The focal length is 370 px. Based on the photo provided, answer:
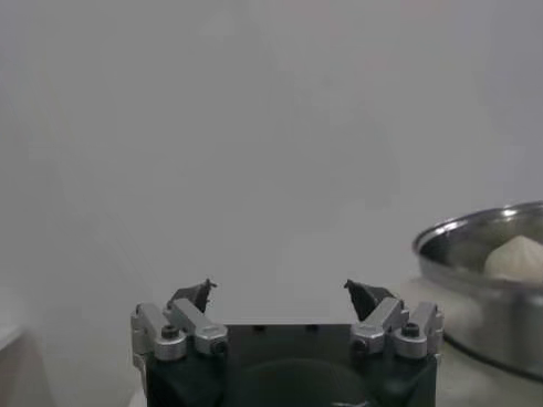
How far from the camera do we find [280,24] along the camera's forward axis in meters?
0.597

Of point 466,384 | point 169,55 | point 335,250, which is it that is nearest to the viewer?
point 466,384

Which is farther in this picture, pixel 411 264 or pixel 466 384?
pixel 411 264

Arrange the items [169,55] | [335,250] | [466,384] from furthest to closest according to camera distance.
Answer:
[335,250] > [169,55] > [466,384]

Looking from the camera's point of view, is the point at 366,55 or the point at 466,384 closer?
the point at 466,384

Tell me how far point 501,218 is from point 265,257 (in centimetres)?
35.8

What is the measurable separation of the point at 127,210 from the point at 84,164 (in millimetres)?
104

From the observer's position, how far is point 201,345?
0.151 metres

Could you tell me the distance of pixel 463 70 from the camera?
63.6cm

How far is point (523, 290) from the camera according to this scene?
0.249 meters

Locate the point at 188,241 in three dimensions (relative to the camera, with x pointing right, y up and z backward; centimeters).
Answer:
(-14.4, -6.6, -62.6)

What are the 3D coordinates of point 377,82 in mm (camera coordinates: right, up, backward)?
(180, 206, -625)

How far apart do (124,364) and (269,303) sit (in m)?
0.284

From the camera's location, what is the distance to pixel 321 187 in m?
0.639

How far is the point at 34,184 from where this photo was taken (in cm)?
59.0

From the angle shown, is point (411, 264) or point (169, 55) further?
point (411, 264)

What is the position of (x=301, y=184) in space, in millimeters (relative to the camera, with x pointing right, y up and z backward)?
(51, 33, -634)

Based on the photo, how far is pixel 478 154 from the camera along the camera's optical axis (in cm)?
66.0

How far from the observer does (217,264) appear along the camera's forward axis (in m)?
0.636

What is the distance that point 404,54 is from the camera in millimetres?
623

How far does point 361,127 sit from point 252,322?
39.3cm

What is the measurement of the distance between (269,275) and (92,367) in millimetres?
360

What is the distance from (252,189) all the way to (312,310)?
0.246 m
